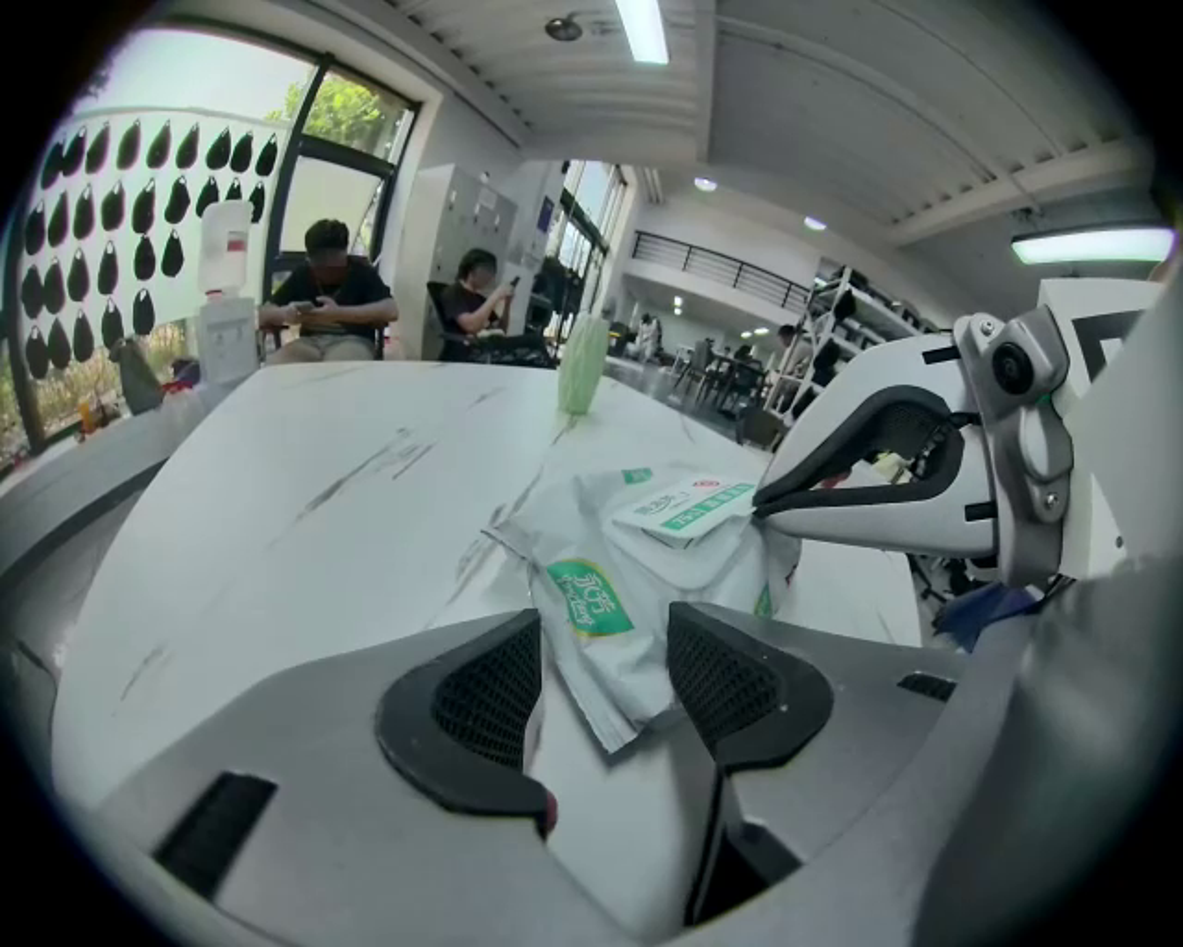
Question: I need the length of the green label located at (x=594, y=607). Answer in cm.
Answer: about 2.7 centimetres

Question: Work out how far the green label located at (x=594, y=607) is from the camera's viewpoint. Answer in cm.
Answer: about 8.6 centimetres

